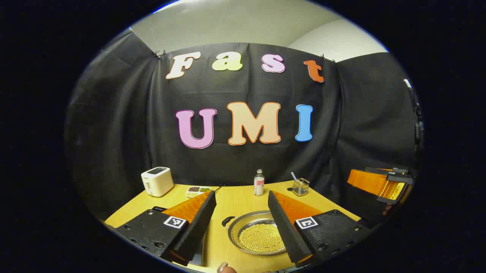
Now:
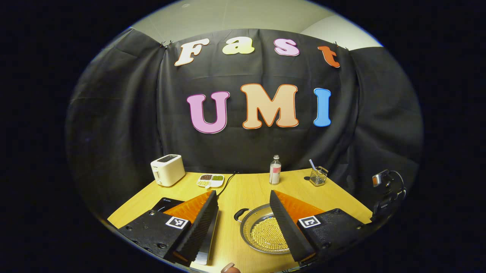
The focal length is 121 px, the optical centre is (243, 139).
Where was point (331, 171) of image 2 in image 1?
[313, 182]
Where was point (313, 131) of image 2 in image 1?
[295, 146]
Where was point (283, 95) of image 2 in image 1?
[266, 113]
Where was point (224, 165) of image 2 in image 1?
[211, 178]
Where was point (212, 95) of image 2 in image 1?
[200, 112]
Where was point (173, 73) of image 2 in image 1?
[164, 86]
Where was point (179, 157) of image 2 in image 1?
[168, 169]
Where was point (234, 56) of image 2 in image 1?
[222, 73]
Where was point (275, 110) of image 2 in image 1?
[259, 127]
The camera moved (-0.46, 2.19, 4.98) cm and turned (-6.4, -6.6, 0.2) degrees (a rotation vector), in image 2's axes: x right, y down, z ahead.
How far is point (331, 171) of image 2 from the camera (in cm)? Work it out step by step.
In image 1: (313, 182)
Lens distortion: too large to triangulate
Depth by eye: about 71.8 cm
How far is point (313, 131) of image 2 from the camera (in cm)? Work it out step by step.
In image 1: (295, 146)
Lens distortion: too large to triangulate
Depth by eye: about 69.2 cm
